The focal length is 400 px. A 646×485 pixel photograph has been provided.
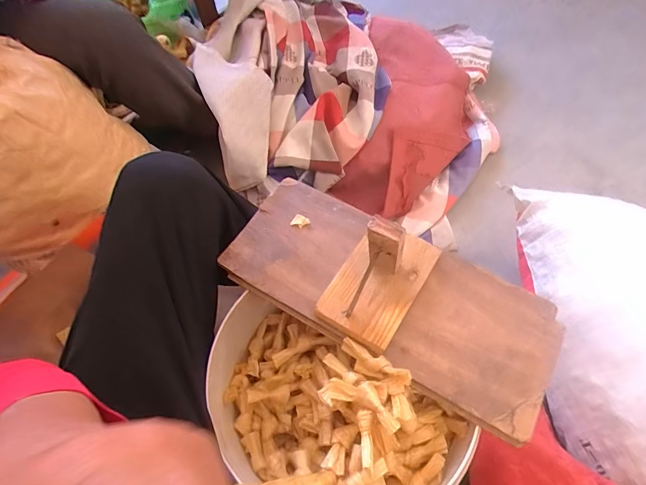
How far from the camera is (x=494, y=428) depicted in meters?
0.399

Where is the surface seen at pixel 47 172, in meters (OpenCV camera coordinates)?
(-0.379, -0.096, 0.546)

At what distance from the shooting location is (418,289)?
44.4 centimetres

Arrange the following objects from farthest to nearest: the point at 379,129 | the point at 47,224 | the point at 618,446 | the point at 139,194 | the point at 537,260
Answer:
1. the point at 379,129
2. the point at 537,260
3. the point at 47,224
4. the point at 618,446
5. the point at 139,194

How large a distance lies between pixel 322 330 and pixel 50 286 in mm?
423

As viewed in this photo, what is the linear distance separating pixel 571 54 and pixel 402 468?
3.833 ft

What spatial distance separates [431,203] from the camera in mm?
865

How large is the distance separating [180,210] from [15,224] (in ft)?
0.892

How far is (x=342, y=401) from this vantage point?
41.3 cm

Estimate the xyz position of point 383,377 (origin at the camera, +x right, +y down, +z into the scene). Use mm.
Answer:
(64, 144, 422)

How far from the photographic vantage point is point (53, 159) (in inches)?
21.56

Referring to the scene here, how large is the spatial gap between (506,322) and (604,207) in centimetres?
32.9

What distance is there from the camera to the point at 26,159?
1.708ft

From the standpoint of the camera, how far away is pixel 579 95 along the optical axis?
3.367 feet

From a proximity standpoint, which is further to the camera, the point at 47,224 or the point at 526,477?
the point at 47,224

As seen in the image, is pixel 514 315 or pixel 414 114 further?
pixel 414 114

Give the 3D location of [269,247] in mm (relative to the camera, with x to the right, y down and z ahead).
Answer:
(-67, 6, 504)

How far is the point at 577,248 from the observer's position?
0.604 m

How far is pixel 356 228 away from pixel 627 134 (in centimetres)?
86.0

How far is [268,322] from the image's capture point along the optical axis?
56.7cm

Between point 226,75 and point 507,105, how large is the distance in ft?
2.282

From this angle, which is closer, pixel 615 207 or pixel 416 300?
pixel 416 300

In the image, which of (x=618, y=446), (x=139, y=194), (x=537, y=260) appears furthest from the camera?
(x=537, y=260)
